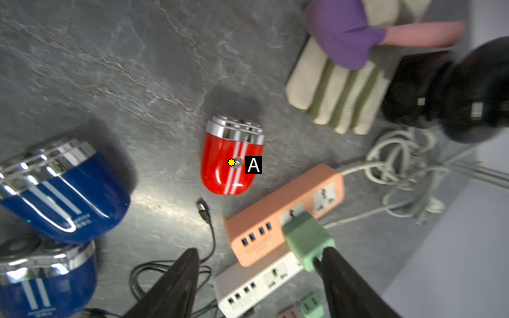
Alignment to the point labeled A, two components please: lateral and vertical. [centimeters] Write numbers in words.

two centimetres left, two centimetres up

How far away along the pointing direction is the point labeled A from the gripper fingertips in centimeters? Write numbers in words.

seven centimetres

